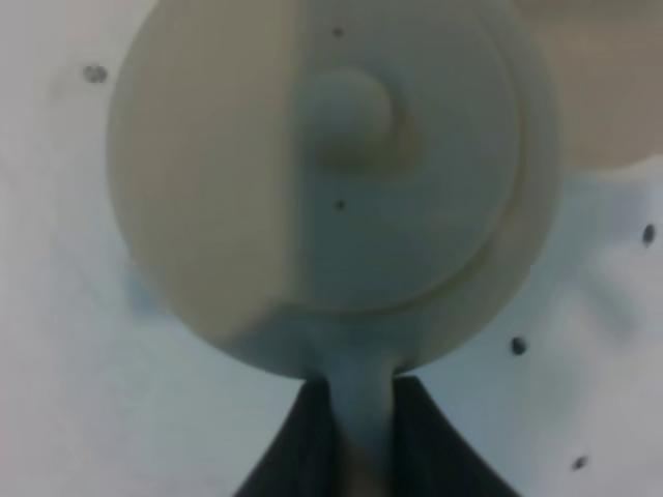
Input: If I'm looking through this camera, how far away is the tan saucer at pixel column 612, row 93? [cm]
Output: 24.5 cm.
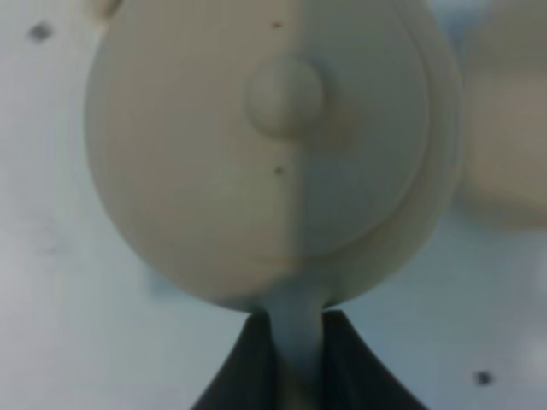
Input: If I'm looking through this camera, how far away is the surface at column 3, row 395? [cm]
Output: 21.1 cm.
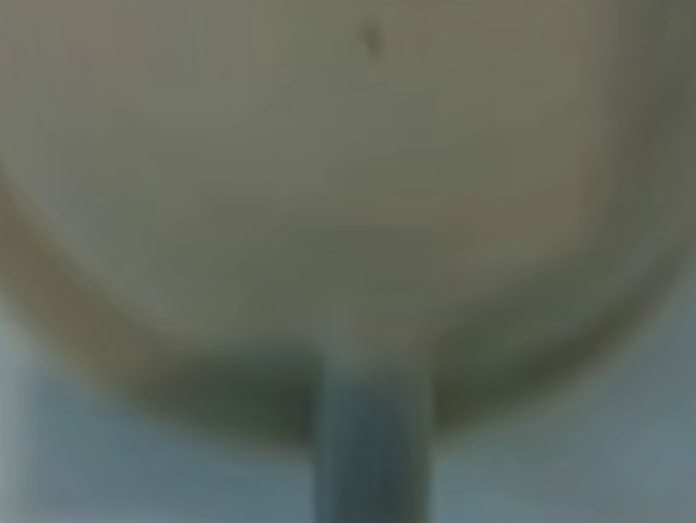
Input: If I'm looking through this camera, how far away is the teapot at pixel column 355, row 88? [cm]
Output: 19.8 cm.
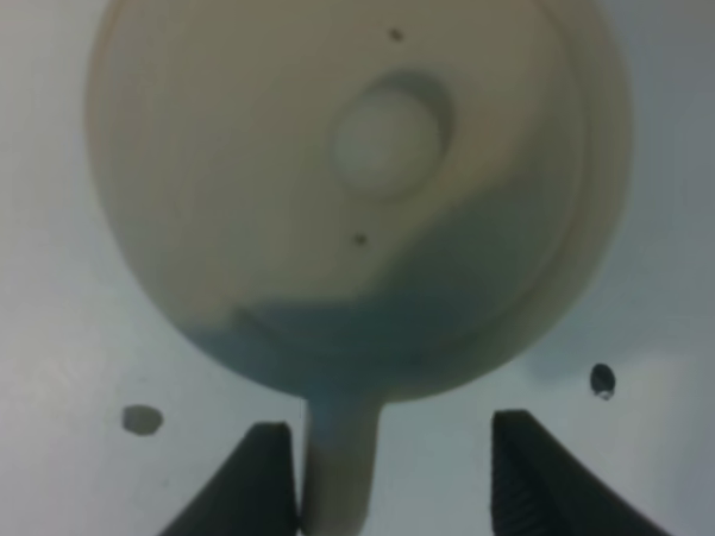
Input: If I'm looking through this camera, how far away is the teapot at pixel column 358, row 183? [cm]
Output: 15.8 cm.
